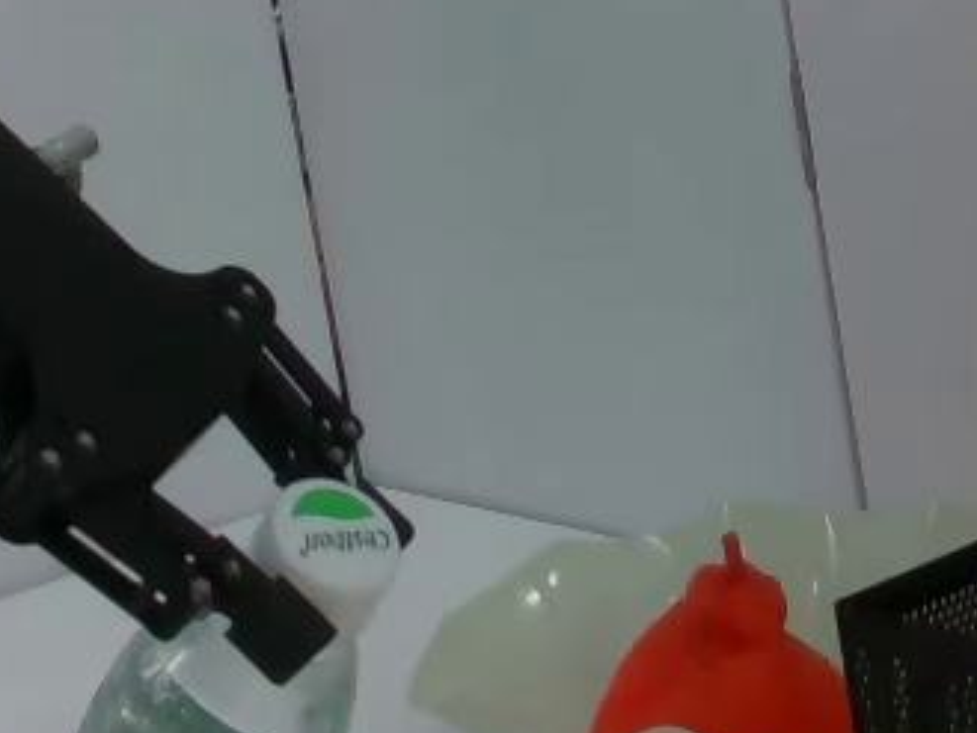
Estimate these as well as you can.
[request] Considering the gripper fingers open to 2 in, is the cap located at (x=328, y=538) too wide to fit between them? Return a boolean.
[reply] False
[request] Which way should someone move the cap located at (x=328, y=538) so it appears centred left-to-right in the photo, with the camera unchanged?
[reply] Right
